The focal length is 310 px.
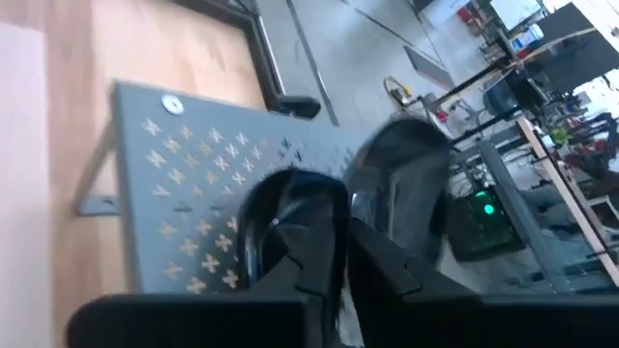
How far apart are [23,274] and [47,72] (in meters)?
0.16

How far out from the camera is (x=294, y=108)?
423mm

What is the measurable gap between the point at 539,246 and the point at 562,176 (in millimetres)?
538

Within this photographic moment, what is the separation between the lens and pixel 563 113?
2453 millimetres

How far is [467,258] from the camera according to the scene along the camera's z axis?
2.40m

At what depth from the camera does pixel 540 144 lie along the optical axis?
2.25m

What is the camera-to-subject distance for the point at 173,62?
0.35 m

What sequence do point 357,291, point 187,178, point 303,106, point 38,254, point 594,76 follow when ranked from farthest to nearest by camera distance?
point 594,76, point 303,106, point 38,254, point 187,178, point 357,291

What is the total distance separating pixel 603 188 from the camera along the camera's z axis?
7.701 ft

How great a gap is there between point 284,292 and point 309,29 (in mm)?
2796

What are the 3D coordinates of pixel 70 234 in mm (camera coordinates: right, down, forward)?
(-165, 41, 216)

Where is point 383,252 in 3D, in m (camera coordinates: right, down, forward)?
(0.019, 0.019, 0.077)

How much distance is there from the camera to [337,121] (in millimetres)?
2222

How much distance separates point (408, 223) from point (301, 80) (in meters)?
2.15

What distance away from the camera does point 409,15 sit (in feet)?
15.91

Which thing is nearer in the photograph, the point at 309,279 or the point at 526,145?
the point at 309,279

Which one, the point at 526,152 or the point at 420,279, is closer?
the point at 420,279

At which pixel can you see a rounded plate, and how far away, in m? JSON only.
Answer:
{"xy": [280, 217], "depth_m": 0.138}
